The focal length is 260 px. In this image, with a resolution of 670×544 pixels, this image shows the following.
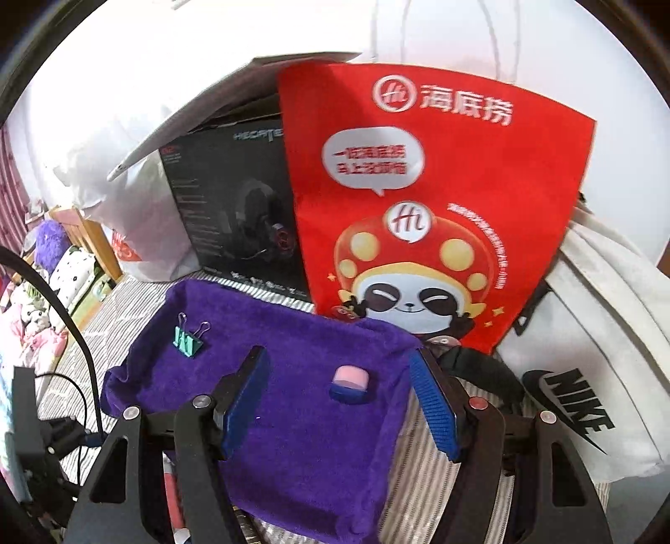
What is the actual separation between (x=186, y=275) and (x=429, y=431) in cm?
43.5

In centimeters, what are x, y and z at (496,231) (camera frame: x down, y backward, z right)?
(-4.0, -16.6, 11.7)

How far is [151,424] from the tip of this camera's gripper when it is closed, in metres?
0.095

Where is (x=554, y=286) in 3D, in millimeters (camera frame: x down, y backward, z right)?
(2, -169, 189)

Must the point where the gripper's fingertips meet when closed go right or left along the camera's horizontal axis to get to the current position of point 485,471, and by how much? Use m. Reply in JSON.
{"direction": "right", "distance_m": 0.035}

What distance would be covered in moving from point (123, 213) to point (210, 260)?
0.520 feet

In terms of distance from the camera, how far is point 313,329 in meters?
0.279

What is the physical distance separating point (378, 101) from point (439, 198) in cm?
8.2

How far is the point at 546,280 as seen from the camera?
17.7 centimetres

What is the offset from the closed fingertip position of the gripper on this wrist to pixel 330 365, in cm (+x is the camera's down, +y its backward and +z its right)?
(5.2, -14.0, -1.2)

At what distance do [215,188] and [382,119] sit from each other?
204 mm

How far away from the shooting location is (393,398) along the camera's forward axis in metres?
0.219

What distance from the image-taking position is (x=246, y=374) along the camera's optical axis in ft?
0.287

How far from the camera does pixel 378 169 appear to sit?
0.174 metres

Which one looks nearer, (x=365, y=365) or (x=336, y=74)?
(x=336, y=74)

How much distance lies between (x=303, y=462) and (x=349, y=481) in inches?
1.85

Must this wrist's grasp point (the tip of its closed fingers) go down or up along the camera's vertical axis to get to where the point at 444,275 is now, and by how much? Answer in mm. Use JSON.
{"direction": "up", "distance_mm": 44}

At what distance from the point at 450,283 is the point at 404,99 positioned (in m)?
0.153

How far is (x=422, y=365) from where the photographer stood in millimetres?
101

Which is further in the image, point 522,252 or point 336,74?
point 522,252

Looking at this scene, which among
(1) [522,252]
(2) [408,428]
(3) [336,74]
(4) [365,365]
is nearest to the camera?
(3) [336,74]

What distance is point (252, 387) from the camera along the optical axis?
88mm

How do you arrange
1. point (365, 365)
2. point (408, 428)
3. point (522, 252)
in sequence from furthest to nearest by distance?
1. point (365, 365)
2. point (408, 428)
3. point (522, 252)

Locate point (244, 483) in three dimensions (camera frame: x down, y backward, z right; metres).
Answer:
(0.189, -0.178, -0.091)

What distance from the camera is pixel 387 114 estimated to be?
14.2 centimetres

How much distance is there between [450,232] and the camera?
0.182 metres

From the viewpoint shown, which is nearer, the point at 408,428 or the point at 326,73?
the point at 326,73
